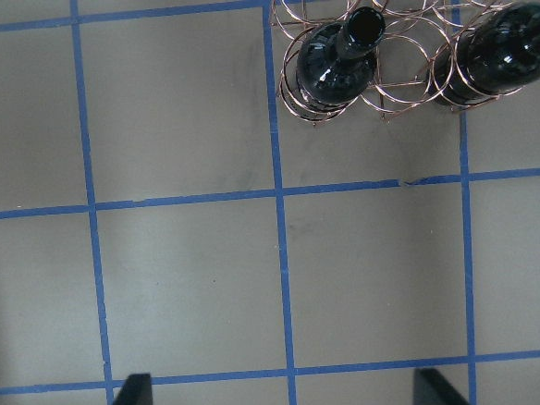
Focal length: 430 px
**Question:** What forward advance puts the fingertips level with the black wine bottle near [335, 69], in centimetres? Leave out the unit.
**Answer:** 21.6

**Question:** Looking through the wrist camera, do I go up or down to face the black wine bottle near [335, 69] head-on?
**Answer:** up

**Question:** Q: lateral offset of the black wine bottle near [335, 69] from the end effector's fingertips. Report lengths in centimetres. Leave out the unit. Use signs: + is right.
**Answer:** 6.1

